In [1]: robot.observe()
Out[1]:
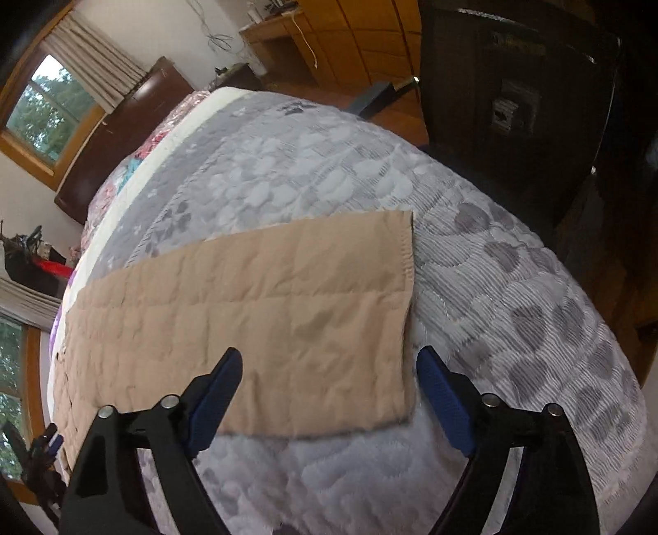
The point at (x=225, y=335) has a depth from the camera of 5.7 inches.
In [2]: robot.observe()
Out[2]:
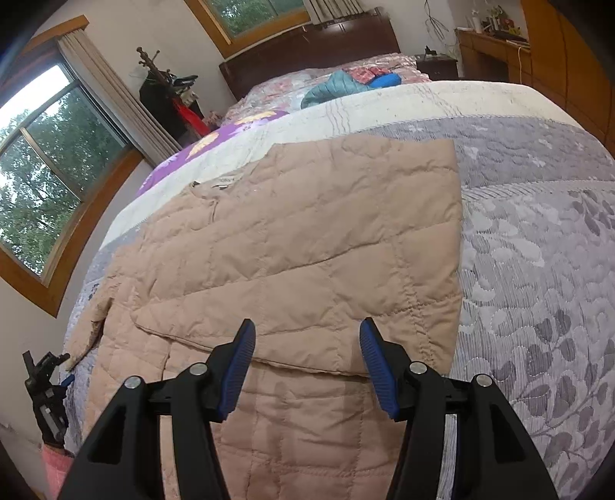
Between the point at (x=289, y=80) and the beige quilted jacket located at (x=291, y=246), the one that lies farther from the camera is the point at (x=289, y=80).
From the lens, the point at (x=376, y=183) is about 8.7 inches away.
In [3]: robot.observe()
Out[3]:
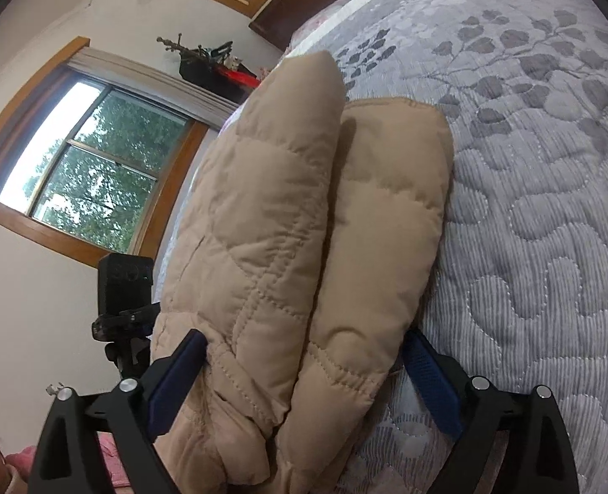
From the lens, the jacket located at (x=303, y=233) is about 3.6 inches away.
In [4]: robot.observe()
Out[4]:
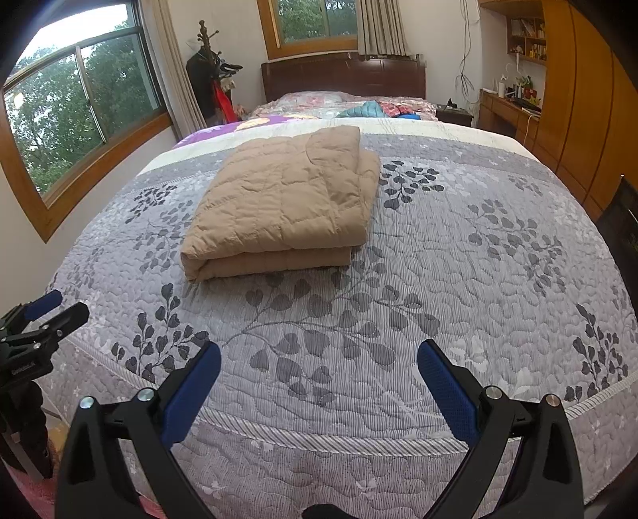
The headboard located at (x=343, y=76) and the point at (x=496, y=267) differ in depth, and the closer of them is the point at (x=496, y=267).
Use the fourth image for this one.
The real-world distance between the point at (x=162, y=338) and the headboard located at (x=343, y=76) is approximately 112.7 inches.
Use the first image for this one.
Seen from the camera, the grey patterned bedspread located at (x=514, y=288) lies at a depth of 4.0 inches.
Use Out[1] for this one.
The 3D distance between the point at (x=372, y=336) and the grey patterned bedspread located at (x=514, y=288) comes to 3.0 inches.
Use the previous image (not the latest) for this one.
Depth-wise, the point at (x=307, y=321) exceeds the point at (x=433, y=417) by 1.1 inches.
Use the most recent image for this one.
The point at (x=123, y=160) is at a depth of 47.0 inches.
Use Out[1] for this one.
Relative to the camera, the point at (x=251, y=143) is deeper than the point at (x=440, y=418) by 5.5 inches.
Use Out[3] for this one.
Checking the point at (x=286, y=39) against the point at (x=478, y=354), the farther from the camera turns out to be the point at (x=286, y=39).
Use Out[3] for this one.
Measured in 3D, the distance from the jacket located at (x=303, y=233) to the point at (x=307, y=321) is 1.3 inches.
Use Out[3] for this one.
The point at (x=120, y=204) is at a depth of 61.6 inches.
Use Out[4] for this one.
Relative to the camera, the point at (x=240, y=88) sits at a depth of 86.8 inches.
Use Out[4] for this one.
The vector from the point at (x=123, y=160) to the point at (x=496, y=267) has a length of 80.7 inches.
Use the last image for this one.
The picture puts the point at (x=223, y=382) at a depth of 7.9 inches.
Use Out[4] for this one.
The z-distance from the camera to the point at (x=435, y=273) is 10.0 inches.
